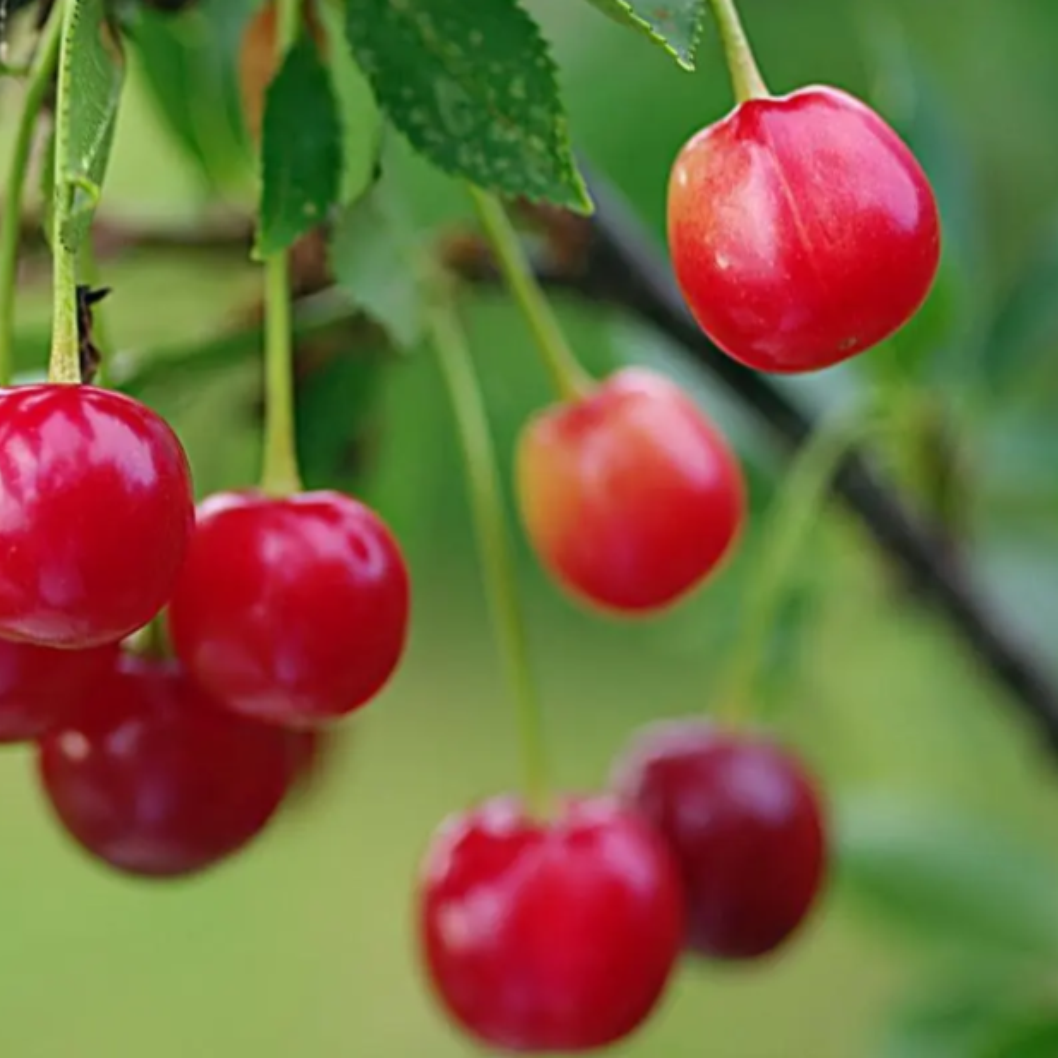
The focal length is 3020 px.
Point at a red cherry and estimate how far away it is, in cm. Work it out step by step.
Pixel: (803, 230)
Opposite edges: (781, 96), (822, 367)
Apparent span = √((822 - 781)² + (367 - 96)²) = 274 px
Actual span ≈ 1.7 cm
Distance from the camera = focal length · actual span / apparent span = 3020 · 1.7 / 274 = 18.7 cm
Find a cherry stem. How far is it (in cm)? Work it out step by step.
Pixel: (494, 547)
Opposite edges: (446, 292), (546, 813)
Apparent span = √((546 - 446)² + (813 - 292)²) = 531 px
Actual span ≈ 4.5 cm
Distance from the camera = focal length · actual span / apparent span = 3020 · 4.5 / 531 = 25.6 cm
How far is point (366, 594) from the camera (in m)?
0.210
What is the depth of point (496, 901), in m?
0.244
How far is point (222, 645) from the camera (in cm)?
21.1
